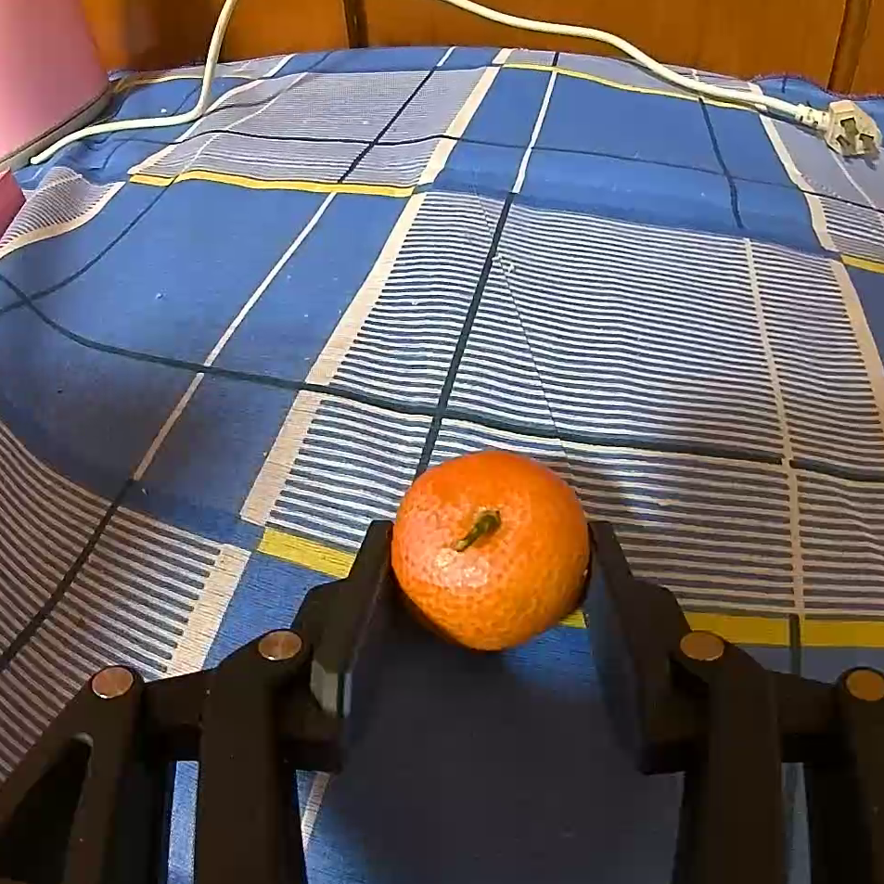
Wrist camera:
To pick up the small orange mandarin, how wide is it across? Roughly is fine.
4 centimeters
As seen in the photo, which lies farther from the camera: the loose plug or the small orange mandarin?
The loose plug
